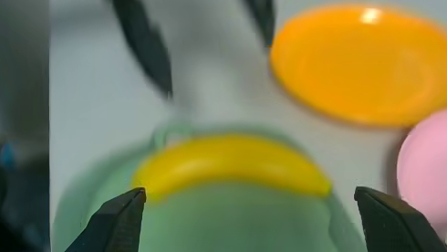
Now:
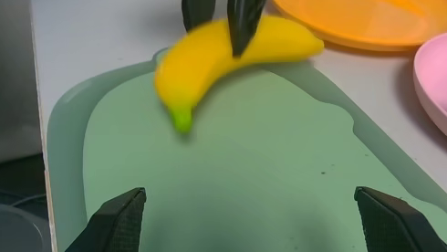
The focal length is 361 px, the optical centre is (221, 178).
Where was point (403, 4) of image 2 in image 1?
[410, 61]
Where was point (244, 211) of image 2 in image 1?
out of view
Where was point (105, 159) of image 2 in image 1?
hidden
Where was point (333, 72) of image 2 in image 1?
[322, 152]
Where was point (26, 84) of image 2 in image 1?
hidden
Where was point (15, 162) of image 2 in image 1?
hidden
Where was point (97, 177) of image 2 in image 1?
out of view
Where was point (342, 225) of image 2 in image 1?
out of view
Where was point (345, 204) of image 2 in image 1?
out of view
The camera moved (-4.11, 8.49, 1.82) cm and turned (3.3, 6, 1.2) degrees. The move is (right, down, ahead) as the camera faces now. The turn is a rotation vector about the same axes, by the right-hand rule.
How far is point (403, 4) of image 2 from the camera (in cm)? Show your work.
Match in image 1: (410, 61)
Lens distortion: small
Corrected for the turn = (410, 61) rotated by (-3.3, -6, -1.2) degrees = (359, 85)
Disparity in y = 85 - 4 = 81 px
Pixels from centre = 85 - 178 = -93 px
Depth = (focal length · move down - pixels from centre · move ahead) / disparity = (361 · 8.49 - (-93) · 1.82) / 81 = (3064.89 - (-169.26)) / 81 = 3234.15 / 81 = 39.9 cm
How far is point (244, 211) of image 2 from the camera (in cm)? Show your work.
Match in image 1: out of view, so can't triangulate
Estimated depth ≈ 21.1 cm
